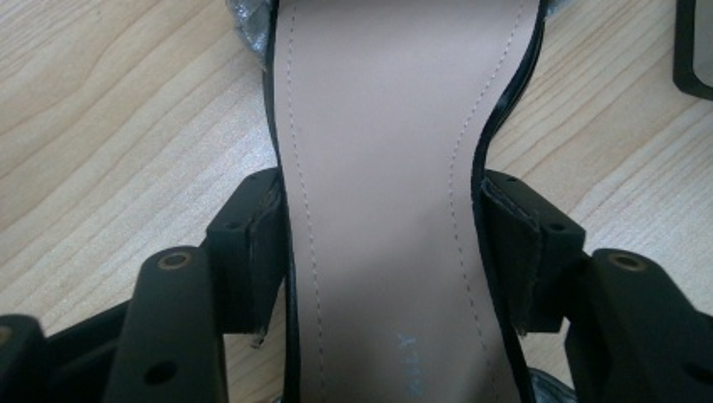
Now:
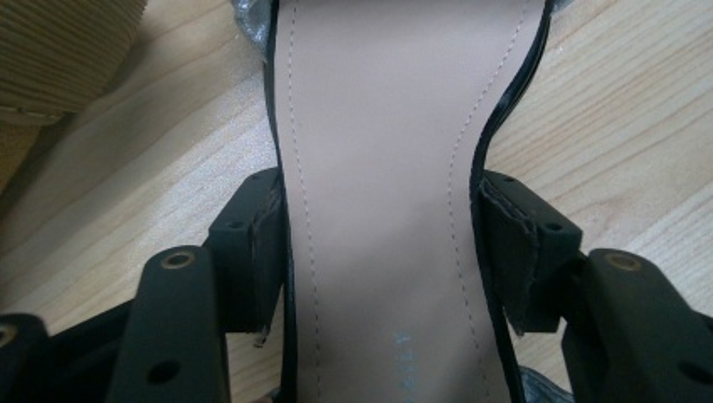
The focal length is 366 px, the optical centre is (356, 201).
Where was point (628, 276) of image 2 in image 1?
on the gripper
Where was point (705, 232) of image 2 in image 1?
hidden
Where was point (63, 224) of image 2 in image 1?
out of view
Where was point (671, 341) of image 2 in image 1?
on the gripper
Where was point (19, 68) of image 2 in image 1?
out of view
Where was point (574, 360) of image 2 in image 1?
on the gripper
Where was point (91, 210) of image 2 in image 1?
out of view
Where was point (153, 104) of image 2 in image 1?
out of view
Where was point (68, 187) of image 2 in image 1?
out of view
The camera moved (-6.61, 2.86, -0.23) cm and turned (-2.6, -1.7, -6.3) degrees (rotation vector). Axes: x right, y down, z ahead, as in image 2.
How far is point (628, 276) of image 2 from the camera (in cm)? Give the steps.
Match in image 1: it moves with the camera, so can't triangulate
Depth ~ 6.6 cm
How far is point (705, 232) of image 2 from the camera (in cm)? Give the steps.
Match in image 1: hidden, so can't triangulate
Depth ~ 12.0 cm
